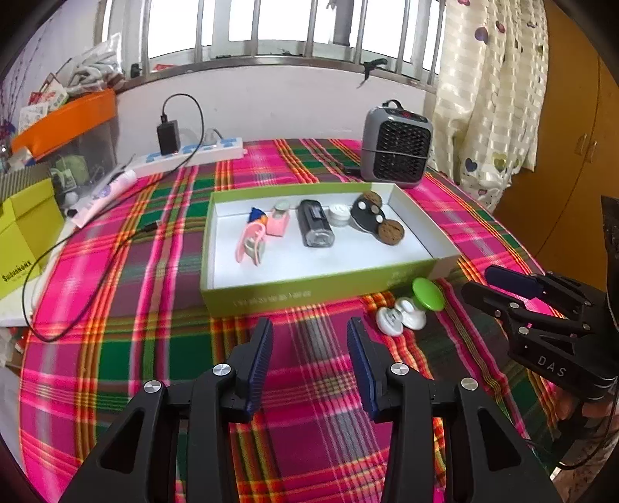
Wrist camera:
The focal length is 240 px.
* **3D dist the plaid tabletop @ (x=155, y=232) to the shallow green box @ (x=310, y=292):** 211 mm
* **the spot at (x=454, y=242) to the spot at (x=286, y=456) straight line:** 309 mm
* **depth at the plaid tabletop @ (x=155, y=232):** 248 mm
* **the shallow green box @ (x=310, y=292) range from camera:** 182 mm
* **Euclidean distance the spot at (x=200, y=199) to the spot at (x=454, y=151):** 793 mm
* **line length the spot at (x=301, y=204) to the spot at (x=375, y=214):** 88 mm
* **viewer distance to the spot at (x=286, y=456):** 112 mm
* **the spot at (x=454, y=242) distance from viewpoint:** 281 mm
